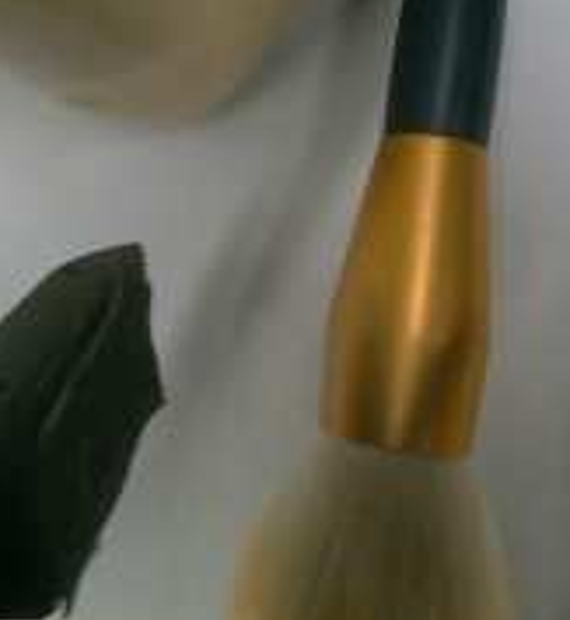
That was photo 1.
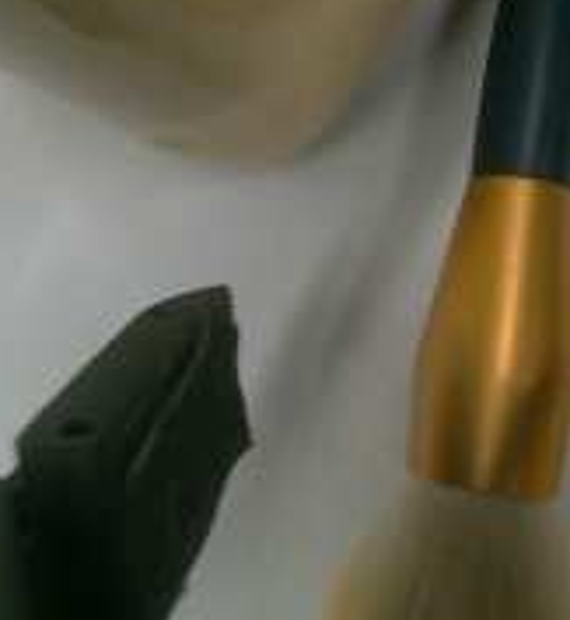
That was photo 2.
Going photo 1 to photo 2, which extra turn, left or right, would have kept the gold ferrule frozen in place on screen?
right

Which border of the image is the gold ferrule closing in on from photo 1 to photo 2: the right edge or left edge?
right edge

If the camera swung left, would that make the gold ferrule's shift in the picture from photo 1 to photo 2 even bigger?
yes

